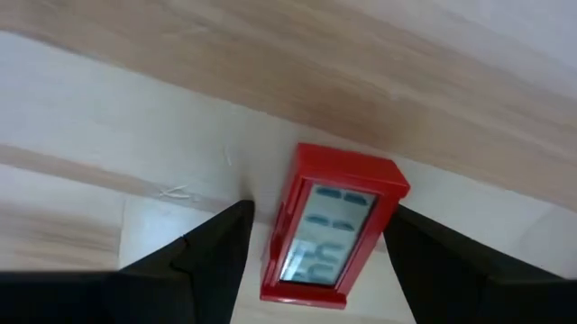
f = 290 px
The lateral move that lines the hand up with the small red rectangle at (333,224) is 0.003 m right.
